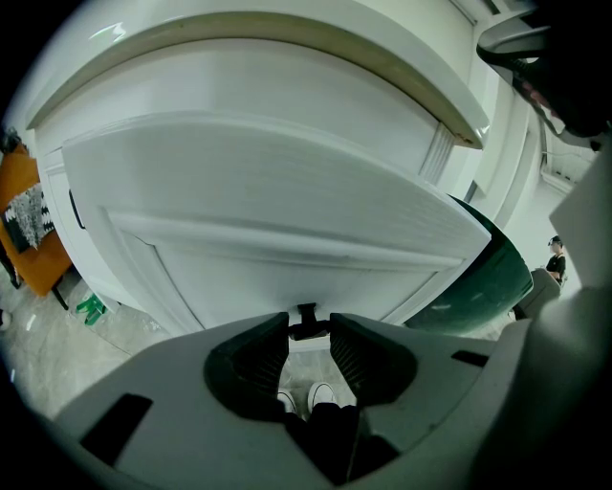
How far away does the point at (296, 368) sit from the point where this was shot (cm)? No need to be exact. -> About 40 cm.
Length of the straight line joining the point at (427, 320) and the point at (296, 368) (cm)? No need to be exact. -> About 71 cm.
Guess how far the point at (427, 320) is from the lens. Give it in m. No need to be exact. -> About 0.59 m.
